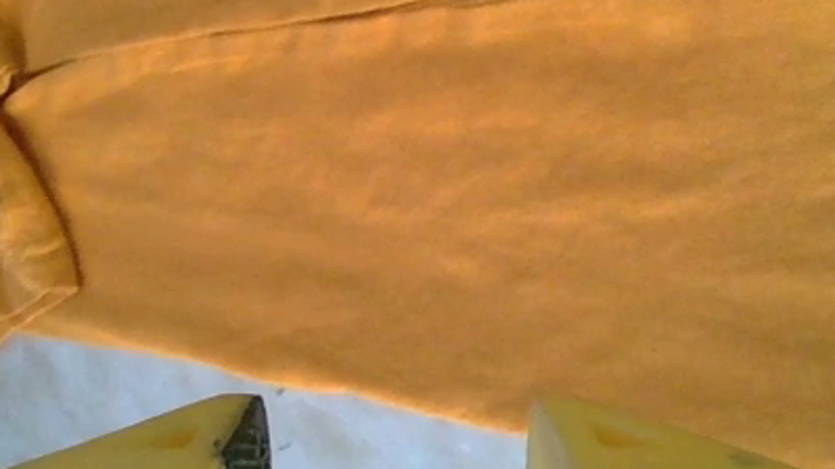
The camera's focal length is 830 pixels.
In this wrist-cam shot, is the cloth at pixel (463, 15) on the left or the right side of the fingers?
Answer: Right
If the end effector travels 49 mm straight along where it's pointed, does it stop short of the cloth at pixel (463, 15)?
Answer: Yes
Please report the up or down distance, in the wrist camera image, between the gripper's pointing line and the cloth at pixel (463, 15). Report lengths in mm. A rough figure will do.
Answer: Up: 9 mm
